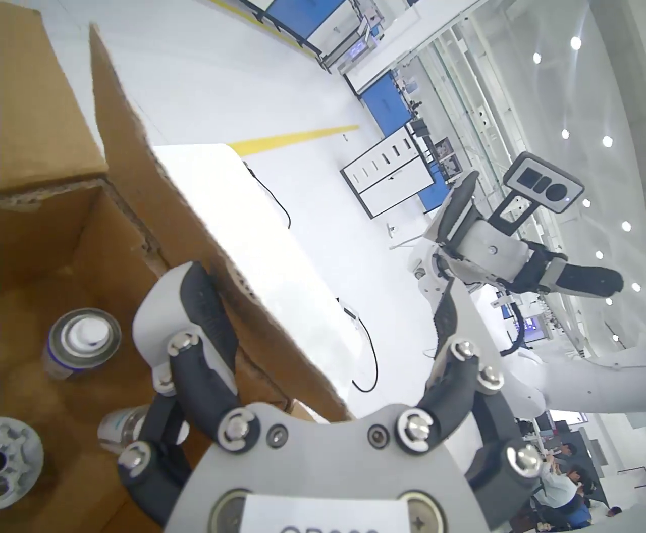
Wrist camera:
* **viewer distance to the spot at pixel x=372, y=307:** 7 feet
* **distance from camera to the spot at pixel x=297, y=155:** 7 feet
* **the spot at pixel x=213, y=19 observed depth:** 6 feet
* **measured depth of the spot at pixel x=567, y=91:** 12 feet
